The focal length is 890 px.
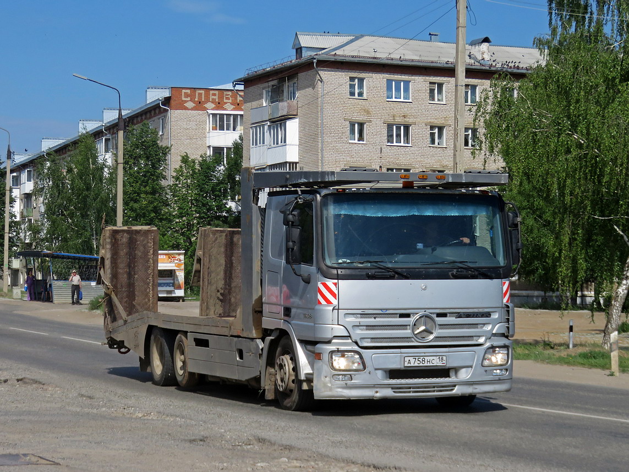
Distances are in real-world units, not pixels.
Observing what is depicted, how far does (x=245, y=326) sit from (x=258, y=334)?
243 mm

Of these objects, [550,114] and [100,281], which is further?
[550,114]

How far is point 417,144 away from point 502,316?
156ft

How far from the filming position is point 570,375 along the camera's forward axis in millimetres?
15766

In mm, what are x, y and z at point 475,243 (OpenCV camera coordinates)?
(1788, 86, 9898)

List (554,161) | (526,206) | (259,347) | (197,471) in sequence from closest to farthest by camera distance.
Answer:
(197,471) → (259,347) → (554,161) → (526,206)

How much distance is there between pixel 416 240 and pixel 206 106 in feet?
214

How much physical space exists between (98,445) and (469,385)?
13.2ft

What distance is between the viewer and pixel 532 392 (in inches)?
490

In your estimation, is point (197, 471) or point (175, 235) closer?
point (197, 471)

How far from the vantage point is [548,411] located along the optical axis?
33.8ft

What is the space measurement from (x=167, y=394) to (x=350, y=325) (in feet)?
12.7

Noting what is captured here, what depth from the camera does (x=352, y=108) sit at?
55.1m

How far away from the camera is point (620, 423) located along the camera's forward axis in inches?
366

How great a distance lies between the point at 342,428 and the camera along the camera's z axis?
8.98 m

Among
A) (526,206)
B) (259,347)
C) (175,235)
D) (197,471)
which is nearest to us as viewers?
(197,471)

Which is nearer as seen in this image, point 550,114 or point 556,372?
point 556,372

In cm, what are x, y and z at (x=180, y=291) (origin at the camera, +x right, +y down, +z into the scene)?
(-427, 175, 2830)

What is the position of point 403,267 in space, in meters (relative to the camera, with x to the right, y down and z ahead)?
(0.95, 0.34, 9.54)

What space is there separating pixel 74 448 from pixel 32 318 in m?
29.4

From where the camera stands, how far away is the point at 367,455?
743cm

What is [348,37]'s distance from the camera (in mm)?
62938

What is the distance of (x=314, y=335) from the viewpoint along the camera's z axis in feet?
31.0
